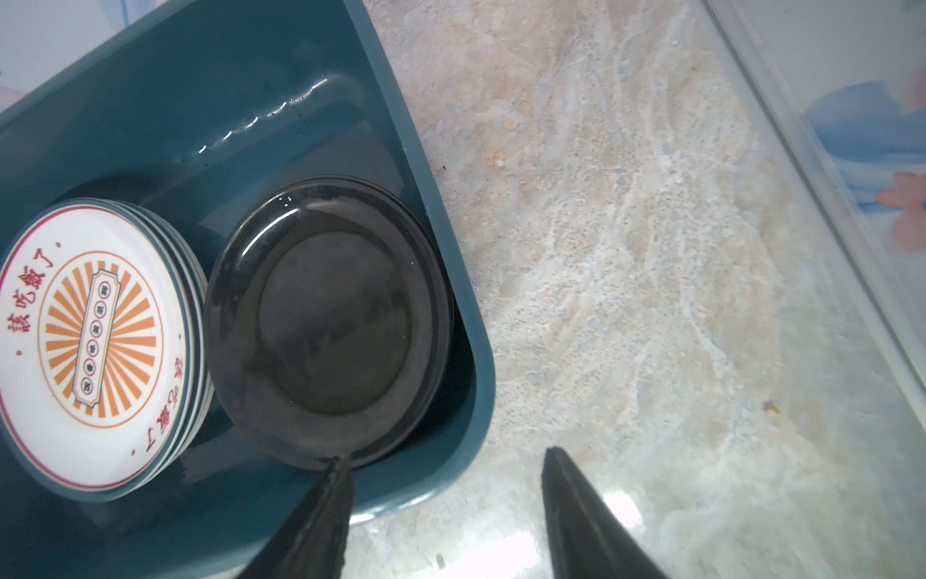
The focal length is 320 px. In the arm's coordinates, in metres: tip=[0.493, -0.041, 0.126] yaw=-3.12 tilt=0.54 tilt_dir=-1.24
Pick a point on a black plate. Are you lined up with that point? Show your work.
Black plate: at (331, 321)
Spot straight below the gripper: (467, 382)
Error right in the image ~ -0.078 m
Error up in the image ~ 0.038 m
Image right, in the arm's axes = (cos(yaw), sin(yaw)) = (cos(-3.12), sin(-3.12)) = (-1.000, -0.022)
Image up, in the arm's axes = (-sin(yaw), cos(yaw)) = (0.022, -1.000)
Move = error right * image right + error up * image up = -0.078 * (-1.000, -0.022) + 0.038 * (0.022, -1.000) = (0.079, -0.036) m
Target = tip + move = (0.493, -0.041) + (0.079, -0.036) = (0.572, -0.077) m
Length of the move = sqrt(0.079**2 + (-0.036)**2) = 0.087 m
Lined up (within 0.02 m)? 0.087 >= 0.02, so no
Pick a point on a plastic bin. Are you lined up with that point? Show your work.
Plastic bin: at (251, 100)
Spot straight below the gripper: (467, 382)
Error right in the image ~ -0.135 m
Error up in the image ~ 0.171 m
Image right, in the arm's axes = (cos(yaw), sin(yaw)) = (cos(-3.12), sin(-3.12)) = (-1.000, -0.022)
Image up, in the arm's axes = (-sin(yaw), cos(yaw)) = (0.022, -1.000)
Move = error right * image right + error up * image up = -0.135 * (-1.000, -0.022) + 0.171 * (0.022, -1.000) = (0.139, -0.168) m
Target = tip + move = (0.493, -0.041) + (0.139, -0.168) = (0.632, -0.209) m
Length of the move = sqrt(0.139**2 + (-0.168)**2) = 0.218 m
Lined up (within 0.02 m)? 0.218 >= 0.02, so no
